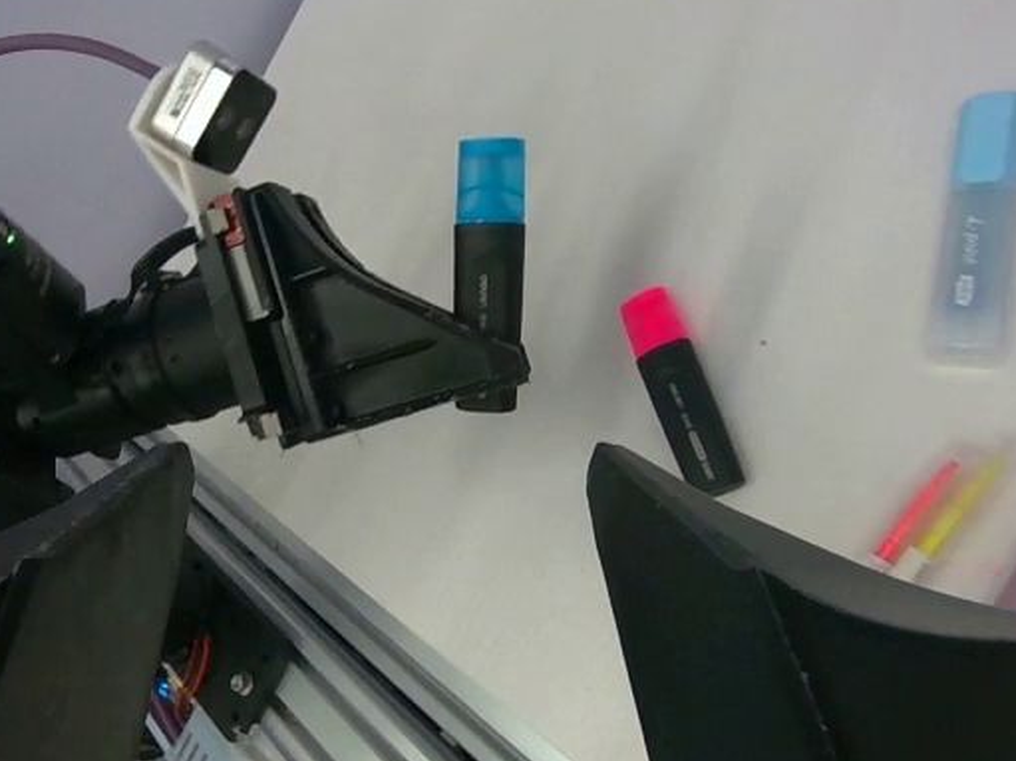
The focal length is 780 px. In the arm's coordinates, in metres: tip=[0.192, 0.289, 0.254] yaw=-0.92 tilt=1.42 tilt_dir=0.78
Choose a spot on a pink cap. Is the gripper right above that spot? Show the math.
Pink cap: pixel (653, 322)
Going straight down, the gripper lands at: (778, 629)
Offset right in the picture ≈ -0.020 m
Offset up in the picture ≈ 0.144 m
Picture right, in the arm's axes = (cos(yaw), sin(yaw)) = (cos(-0.92), sin(-0.92)) = (0.606, -0.796)
Picture up, in the arm's axes = (-sin(yaw), cos(yaw)) = (0.796, 0.606)
Move = offset right × picture right + offset up × picture up = -0.020 × (0.606, -0.796) + 0.144 × (0.796, 0.606) = (0.103, 0.103) m
Goal = tip + move = (0.192, 0.289) + (0.103, 0.103) = (0.295, 0.392) m
Distance to move = √(0.103² + 0.103²) = 0.146 m
Lined up (within 0.02 m)? 0.146 ≥ 0.02, so no
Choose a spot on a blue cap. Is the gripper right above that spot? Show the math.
Blue cap: pixel (494, 163)
Going straight down, the gripper lands at: (778, 629)
Offset right in the picture ≈ -0.021 m
Offset up in the picture ≈ 0.152 m
Picture right, in the arm's axes = (cos(yaw), sin(yaw)) = (cos(-0.92), sin(-0.92)) = (0.606, -0.796)
Picture up, in the arm's axes = (-sin(yaw), cos(yaw)) = (0.796, 0.606)
Move = offset right × picture right + offset up × picture up = -0.021 × (0.606, -0.796) + 0.152 × (0.796, 0.606) = (0.108, 0.109) m
Goal = tip + move = (0.192, 0.289) + (0.108, 0.109) = (0.300, 0.398) m
Distance to move = √(0.108² + 0.109²) = 0.153 m
Lined up (within 0.02 m)? 0.153 ≥ 0.02, so no
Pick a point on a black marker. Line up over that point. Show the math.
Black marker: pixel (490, 253)
Going straight down, the gripper lands at: (778, 629)
Offset right in the picture ≈ -0.033 m
Offset up in the picture ≈ 0.122 m
Picture right, in the arm's axes = (cos(yaw), sin(yaw)) = (cos(-0.92), sin(-0.92)) = (0.606, -0.796)
Picture up, in the arm's axes = (-sin(yaw), cos(yaw)) = (0.796, 0.606)
Move = offset right × picture right + offset up × picture up = -0.033 × (0.606, -0.796) + 0.122 × (0.796, 0.606) = (0.077, 0.100) m
Goal = tip + move = (0.192, 0.289) + (0.077, 0.100) = (0.269, 0.389) m
Distance to move = √(0.077² + 0.100²) = 0.126 m
Lined up before the move (within 0.02 m)? 0.126 ≥ 0.02, so no
